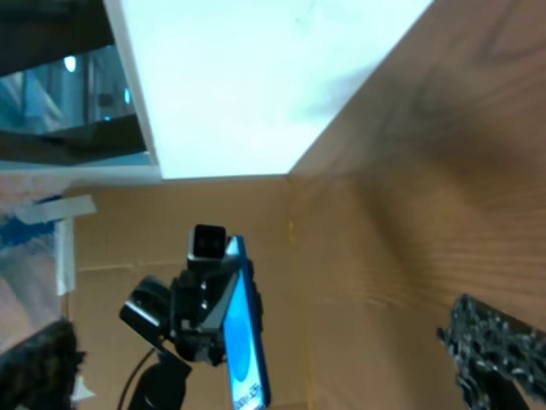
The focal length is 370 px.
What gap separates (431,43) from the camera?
0.441 metres

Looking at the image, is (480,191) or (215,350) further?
(215,350)

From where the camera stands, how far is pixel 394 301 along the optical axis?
550mm

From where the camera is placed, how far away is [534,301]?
33.4cm

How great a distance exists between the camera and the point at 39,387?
77mm

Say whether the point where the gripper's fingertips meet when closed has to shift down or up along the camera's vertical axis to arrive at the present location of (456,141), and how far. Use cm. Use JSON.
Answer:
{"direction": "up", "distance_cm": 10.3}

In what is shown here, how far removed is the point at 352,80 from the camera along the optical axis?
1.944ft

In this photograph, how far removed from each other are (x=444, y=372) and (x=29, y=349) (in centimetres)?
48.6

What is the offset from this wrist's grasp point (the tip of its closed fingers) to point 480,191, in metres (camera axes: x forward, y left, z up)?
(0.290, -0.216, 0.048)

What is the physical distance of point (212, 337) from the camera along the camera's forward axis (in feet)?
1.300

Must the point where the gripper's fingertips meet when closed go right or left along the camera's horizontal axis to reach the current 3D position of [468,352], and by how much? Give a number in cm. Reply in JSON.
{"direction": "right", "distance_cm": 5.2}

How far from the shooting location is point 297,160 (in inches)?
37.61

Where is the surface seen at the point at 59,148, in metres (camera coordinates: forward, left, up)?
(0.823, 0.496, 0.131)

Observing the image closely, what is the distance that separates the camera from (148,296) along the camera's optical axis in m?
0.448

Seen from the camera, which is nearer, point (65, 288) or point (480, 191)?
point (480, 191)

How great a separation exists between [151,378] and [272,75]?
0.439m

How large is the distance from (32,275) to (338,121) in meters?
0.797

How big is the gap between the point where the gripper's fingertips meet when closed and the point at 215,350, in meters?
0.366

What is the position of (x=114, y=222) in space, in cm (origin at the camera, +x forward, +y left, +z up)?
(94.7, 41.9, -4.6)

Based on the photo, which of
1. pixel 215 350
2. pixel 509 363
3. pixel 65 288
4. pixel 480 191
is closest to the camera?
pixel 509 363

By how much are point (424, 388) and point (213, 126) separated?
1.809 feet

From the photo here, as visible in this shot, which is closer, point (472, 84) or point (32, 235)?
point (472, 84)

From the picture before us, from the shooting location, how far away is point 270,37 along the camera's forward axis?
0.467m

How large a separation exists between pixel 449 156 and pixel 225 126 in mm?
428

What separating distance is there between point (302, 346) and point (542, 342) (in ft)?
3.198

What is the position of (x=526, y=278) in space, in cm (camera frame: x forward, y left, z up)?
(34.1, -22.5, -6.5)

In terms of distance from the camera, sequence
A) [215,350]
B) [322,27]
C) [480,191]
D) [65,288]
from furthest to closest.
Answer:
[65,288] → [322,27] → [215,350] → [480,191]
